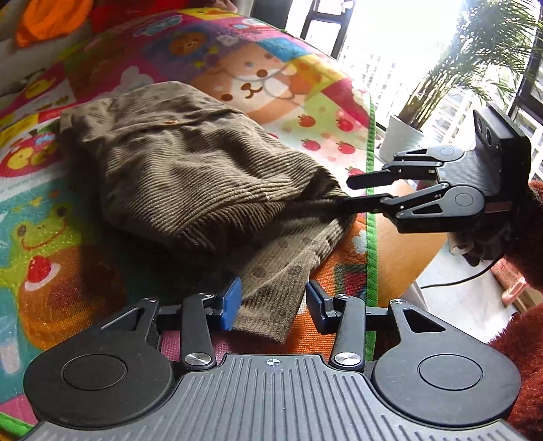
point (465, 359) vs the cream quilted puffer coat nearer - no cream quilted puffer coat in view
